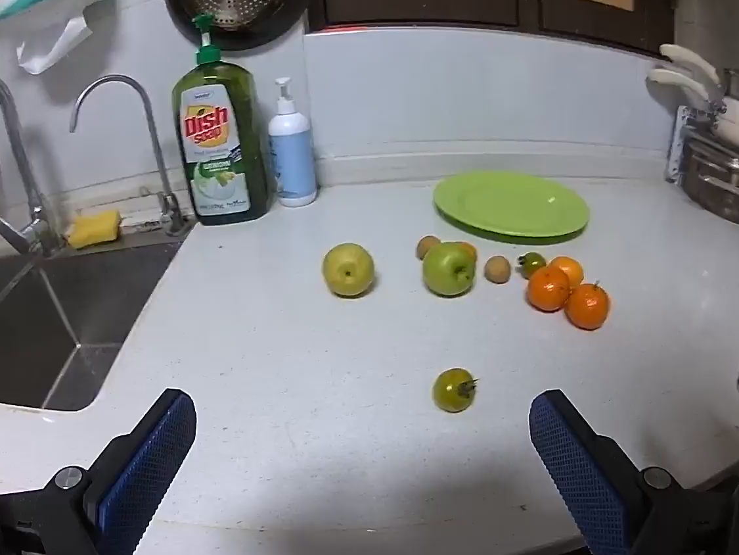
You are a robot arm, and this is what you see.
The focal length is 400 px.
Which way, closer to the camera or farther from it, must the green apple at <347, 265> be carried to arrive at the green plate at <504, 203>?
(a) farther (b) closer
a
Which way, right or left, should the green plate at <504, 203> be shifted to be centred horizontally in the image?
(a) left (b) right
a
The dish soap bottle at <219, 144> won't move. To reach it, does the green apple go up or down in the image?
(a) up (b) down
a
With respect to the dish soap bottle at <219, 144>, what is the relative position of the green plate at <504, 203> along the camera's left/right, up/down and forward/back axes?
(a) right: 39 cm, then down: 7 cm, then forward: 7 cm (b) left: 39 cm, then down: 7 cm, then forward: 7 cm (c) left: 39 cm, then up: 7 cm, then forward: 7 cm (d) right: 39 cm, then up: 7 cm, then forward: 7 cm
a
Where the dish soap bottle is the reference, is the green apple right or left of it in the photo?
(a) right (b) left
a
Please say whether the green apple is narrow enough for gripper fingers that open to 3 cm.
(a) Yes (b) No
b
